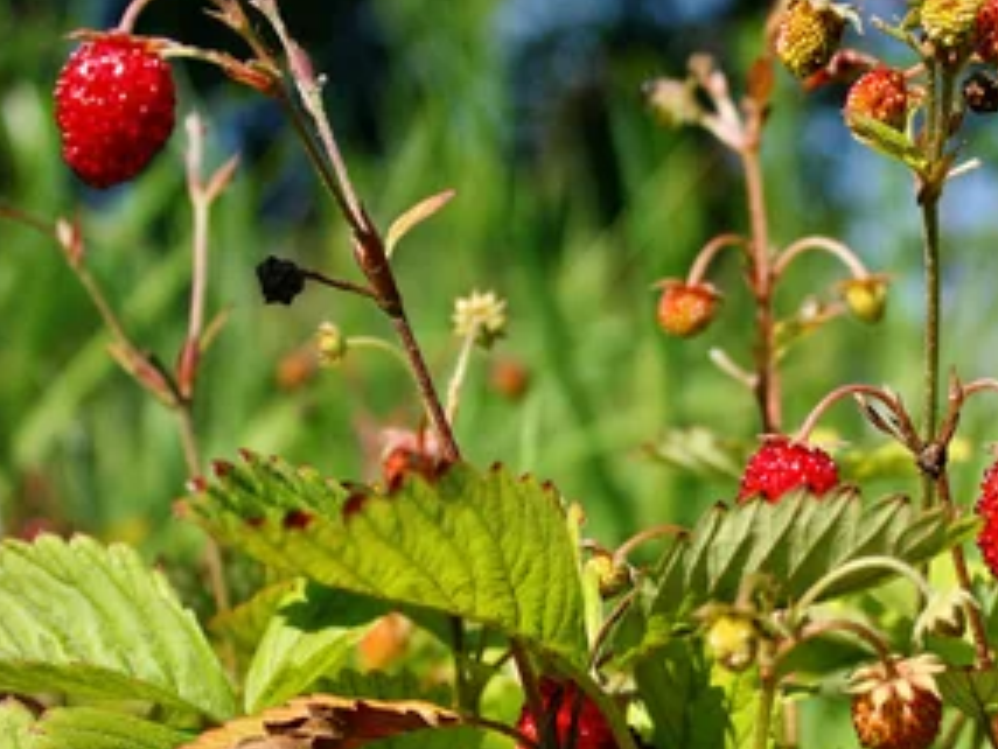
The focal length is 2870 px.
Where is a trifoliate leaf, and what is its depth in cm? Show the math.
Pixel: (414, 544)
Edge pixels: (190, 498), (579, 579)
Size in the image = √((579 - 190)² + (579 - 498)²) = 397 px
Real size ≈ 3.4 cm
Distance from the camera = focal length · real size / size in the image = 2870 · 3.4 / 397 = 24.6 cm
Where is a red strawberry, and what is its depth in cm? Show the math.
Pixel: (113, 110)
Edge pixels: (99, 187), (124, 36)
Size in the image = √((124 - 99)² + (187 - 36)²) = 153 px
Real size ≈ 1.4 cm
Distance from the camera = focal length · real size / size in the image = 2870 · 1.4 / 153 = 26.3 cm
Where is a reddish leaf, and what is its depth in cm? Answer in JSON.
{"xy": [281, 747], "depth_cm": 24.7}
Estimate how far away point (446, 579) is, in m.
0.244
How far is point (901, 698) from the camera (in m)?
0.251
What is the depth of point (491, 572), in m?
0.245
